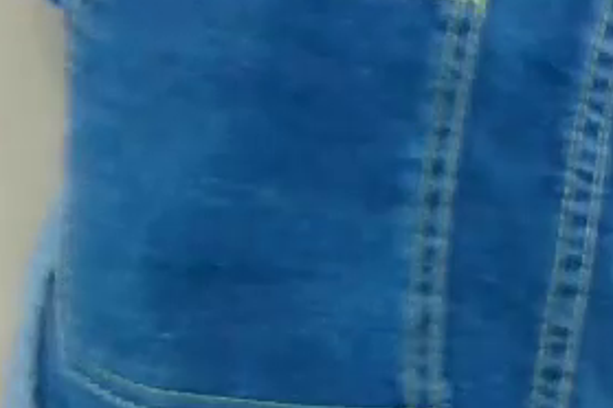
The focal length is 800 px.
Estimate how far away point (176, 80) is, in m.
0.186
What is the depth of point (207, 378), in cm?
20.0
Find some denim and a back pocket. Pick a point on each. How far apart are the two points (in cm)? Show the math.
Denim: at (449, 102), depth ≈ 21.5 cm
Back pocket: at (273, 80), depth ≈ 19.5 cm
Offset across the image ≈ 4.5 cm
Depth offset = 21.5 - 19.5 = 2.0 cm
Distance = √(offset across the image² + depth offset²) = √(4.5² + 2.0²) = 4.9 cm
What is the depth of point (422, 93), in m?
0.213
